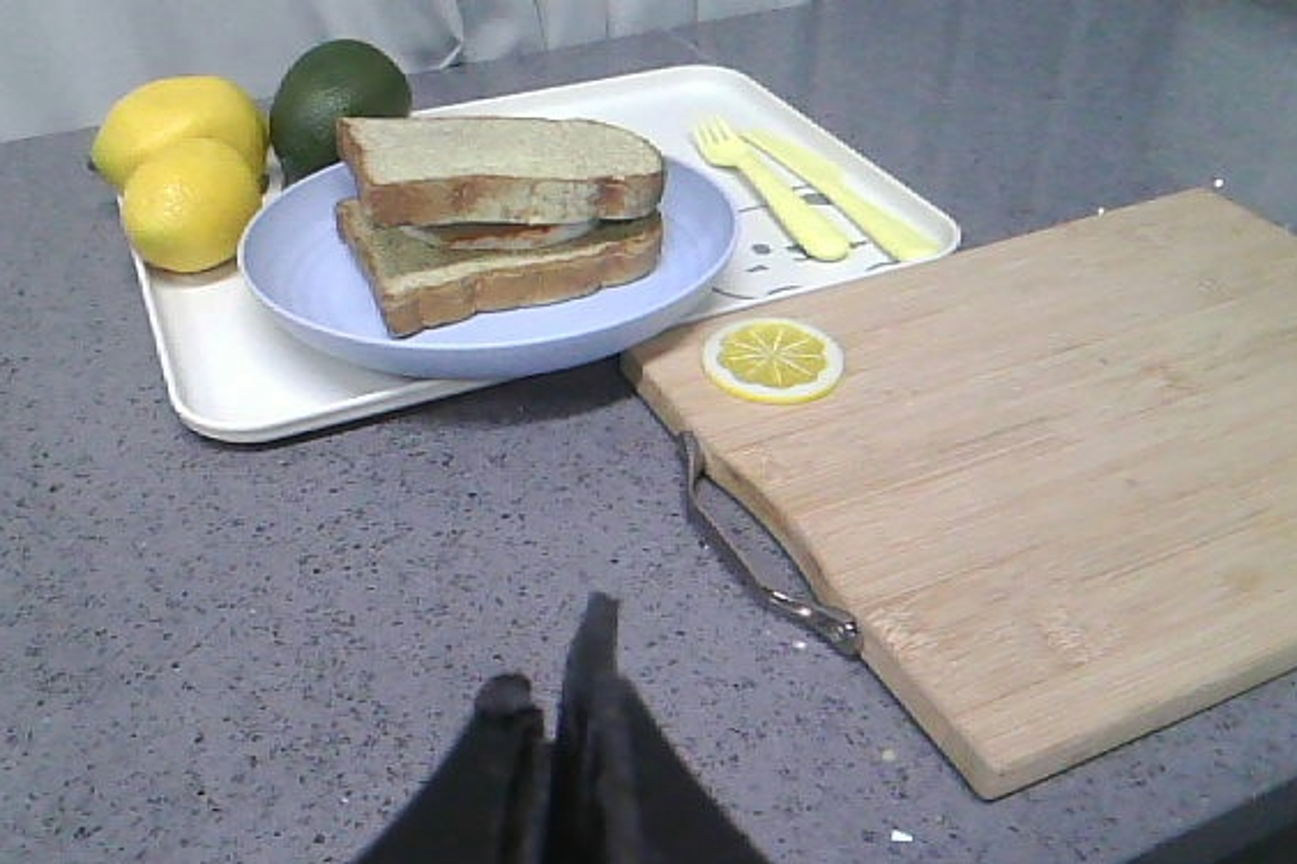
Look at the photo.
**Question:** how long is the sandwich seen at x=480, y=213
**Answer:** roughly 15.1 centimetres

**Question:** I want to know how far the tray seen at x=243, y=381 is from the camera.
**Answer:** roughly 48.3 centimetres

**Question:** depth from camera for the sandwich seen at x=480, y=213
**Answer:** roughly 47.1 centimetres

